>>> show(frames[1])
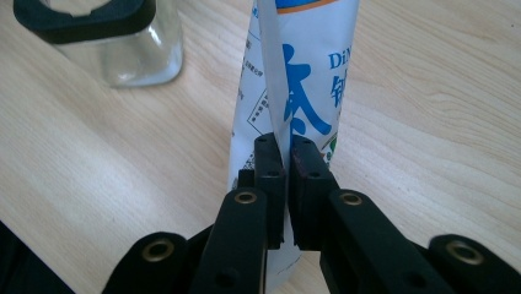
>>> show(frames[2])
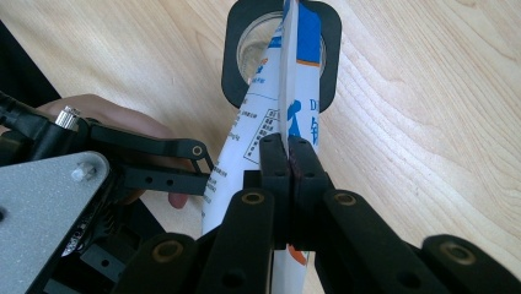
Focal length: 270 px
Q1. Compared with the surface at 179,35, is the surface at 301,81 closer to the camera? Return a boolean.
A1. True

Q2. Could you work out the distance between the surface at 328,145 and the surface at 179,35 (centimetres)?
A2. 17.3

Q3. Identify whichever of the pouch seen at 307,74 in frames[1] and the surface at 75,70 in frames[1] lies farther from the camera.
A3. surface at 75,70 in frames[1]

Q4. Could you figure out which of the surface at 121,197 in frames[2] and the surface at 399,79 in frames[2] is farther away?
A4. surface at 399,79 in frames[2]

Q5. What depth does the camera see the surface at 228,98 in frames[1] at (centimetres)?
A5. 21.7

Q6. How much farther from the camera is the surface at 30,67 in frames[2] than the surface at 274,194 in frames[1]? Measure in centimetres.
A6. 17.7

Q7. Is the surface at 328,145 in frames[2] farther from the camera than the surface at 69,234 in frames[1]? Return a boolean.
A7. True

